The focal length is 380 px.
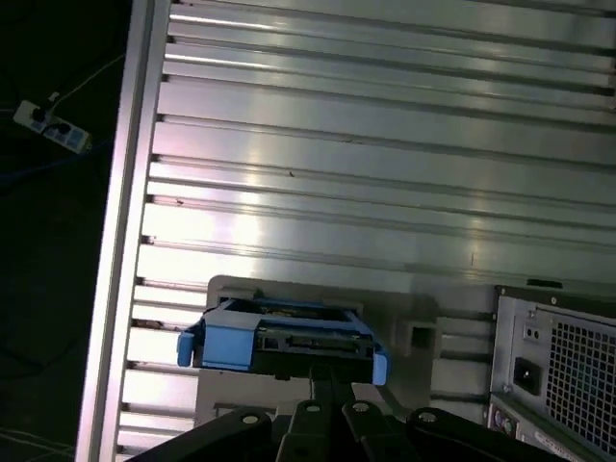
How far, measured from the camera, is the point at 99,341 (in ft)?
1.177

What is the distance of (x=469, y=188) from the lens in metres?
0.374

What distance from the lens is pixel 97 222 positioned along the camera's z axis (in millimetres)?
1162

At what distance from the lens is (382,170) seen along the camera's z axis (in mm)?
373

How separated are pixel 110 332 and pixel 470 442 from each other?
354mm

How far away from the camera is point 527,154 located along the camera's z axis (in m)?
0.377

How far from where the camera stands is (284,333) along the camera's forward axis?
21.6 cm

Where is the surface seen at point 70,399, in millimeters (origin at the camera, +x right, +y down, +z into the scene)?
(-716, 501, 1150)

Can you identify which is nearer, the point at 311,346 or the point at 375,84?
the point at 311,346

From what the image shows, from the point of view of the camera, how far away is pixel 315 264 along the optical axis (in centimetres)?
36.8

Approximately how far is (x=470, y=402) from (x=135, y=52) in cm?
46.9

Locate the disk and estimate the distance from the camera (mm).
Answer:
[290, 337], 212 mm

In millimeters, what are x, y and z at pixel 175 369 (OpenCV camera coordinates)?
(-124, 128, 363)

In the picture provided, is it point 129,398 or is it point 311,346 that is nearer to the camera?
point 311,346

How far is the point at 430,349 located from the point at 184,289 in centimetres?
23.2

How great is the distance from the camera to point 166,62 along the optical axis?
1.221 feet

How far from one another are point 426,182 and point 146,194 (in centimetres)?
27.3
